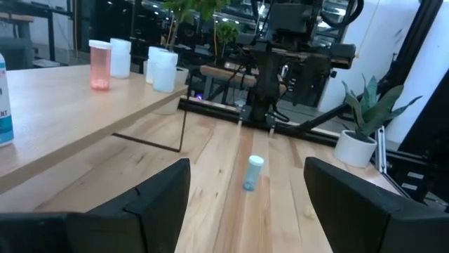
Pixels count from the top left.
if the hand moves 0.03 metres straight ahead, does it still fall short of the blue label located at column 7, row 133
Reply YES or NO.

YES

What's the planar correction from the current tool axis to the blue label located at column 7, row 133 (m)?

0.154 left; 0.002 up

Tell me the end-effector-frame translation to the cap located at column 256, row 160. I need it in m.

0.042 right; 0.136 down; 0.265 forward

